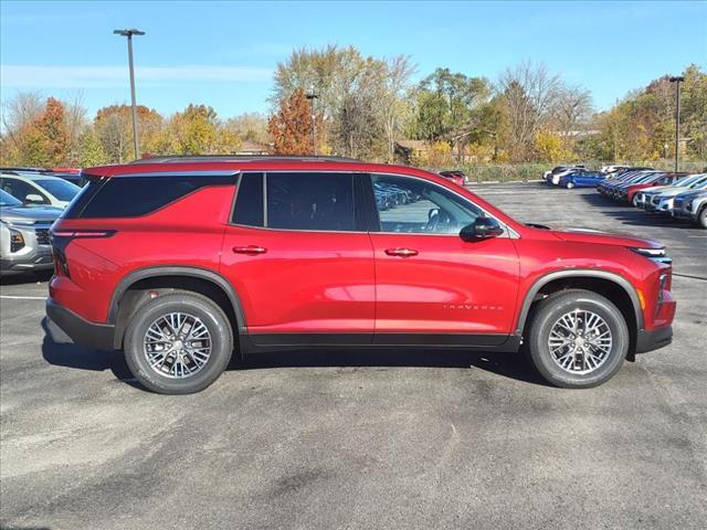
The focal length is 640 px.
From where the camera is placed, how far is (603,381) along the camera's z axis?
16.7 ft

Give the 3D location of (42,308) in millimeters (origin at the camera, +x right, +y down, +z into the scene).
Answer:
(-4171, 585, 8570)

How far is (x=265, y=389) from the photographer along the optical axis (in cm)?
521

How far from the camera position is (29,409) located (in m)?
4.91

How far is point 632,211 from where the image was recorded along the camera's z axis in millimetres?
26047

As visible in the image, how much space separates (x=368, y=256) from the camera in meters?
4.87

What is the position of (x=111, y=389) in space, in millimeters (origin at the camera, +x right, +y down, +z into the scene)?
(-2016, 1033, 5312)

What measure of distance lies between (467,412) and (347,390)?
1017 mm

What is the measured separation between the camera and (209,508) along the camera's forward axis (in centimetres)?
339

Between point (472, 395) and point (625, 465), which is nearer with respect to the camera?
point (625, 465)

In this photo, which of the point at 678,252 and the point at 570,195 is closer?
the point at 678,252

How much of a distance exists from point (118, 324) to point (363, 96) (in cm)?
5821

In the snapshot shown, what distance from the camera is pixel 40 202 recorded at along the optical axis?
490 inches

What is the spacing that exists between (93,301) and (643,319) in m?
4.30

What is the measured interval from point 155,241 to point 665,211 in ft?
63.2

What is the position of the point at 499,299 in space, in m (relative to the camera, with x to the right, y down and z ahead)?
(1.13, 0.27, 4.91)

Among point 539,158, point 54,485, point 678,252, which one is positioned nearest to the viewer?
point 54,485

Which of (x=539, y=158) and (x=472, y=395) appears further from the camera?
(x=539, y=158)

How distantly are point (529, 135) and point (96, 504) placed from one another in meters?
74.2

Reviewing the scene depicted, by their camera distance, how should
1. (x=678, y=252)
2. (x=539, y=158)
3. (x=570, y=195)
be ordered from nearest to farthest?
1. (x=678, y=252)
2. (x=570, y=195)
3. (x=539, y=158)

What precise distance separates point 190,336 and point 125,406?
72cm

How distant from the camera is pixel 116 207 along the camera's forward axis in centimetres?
506

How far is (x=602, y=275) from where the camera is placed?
16.1 ft
